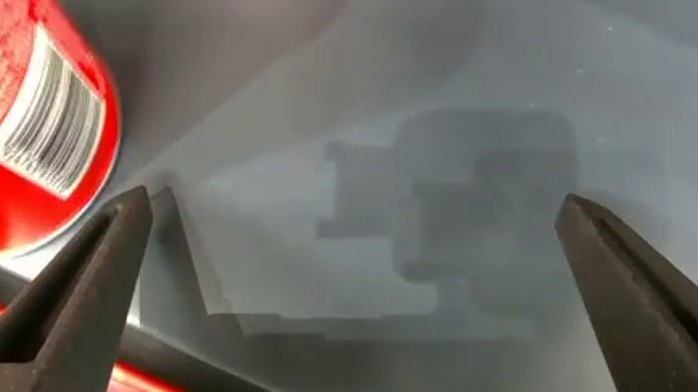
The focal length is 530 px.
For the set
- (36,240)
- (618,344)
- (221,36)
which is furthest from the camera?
(221,36)

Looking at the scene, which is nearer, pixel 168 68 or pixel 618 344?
pixel 618 344

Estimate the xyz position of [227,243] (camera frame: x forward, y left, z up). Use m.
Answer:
(0.131, 0.031, -0.012)

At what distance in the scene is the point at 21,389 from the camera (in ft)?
0.220

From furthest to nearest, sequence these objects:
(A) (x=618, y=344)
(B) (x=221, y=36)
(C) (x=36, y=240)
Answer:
(B) (x=221, y=36) > (C) (x=36, y=240) > (A) (x=618, y=344)

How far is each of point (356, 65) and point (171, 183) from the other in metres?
0.061

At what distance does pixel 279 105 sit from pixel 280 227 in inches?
1.34

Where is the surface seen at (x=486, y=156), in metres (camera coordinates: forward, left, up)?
(0.149, -0.037, 0.010)

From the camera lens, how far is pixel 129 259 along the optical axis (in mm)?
109

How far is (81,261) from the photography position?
0.096 meters

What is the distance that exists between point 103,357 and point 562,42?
148 millimetres

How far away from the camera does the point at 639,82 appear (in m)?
0.163

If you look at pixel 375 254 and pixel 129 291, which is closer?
pixel 129 291

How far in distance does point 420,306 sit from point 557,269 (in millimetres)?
39

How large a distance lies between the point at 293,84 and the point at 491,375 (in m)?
0.092

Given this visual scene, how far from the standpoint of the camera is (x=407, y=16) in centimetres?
15.8

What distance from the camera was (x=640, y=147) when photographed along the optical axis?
0.157 m

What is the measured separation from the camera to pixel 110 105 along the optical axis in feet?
0.423

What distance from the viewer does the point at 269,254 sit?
0.433ft

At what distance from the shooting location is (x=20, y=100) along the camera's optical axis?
92 millimetres

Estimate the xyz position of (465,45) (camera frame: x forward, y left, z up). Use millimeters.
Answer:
(158, -33, 43)
